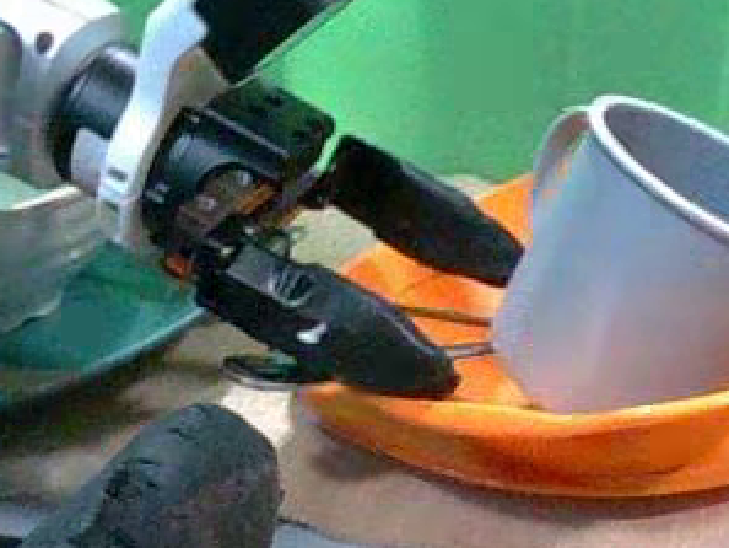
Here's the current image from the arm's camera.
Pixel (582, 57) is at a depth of 0.57 metres.
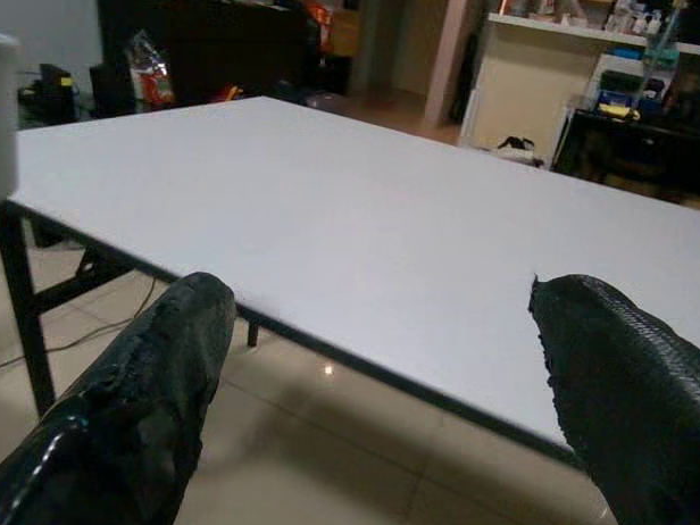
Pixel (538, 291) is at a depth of 0.10 metres.
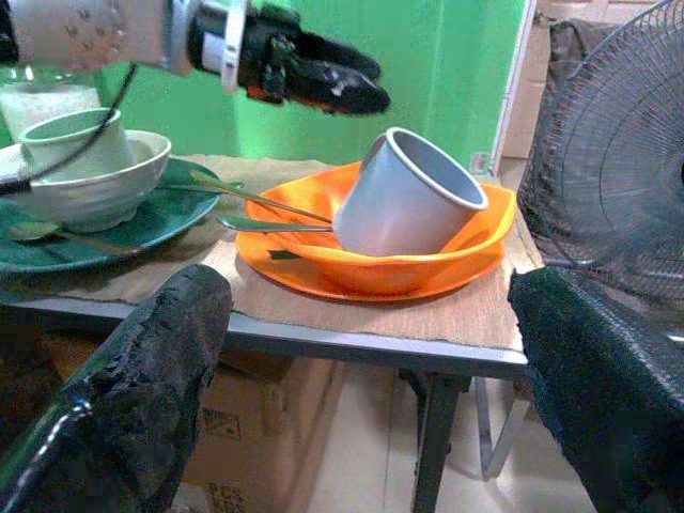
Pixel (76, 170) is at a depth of 0.38 metres.
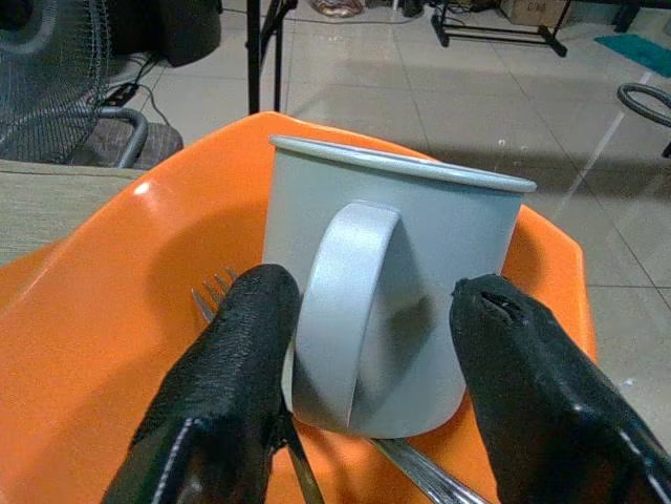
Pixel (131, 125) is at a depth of 0.77 metres.
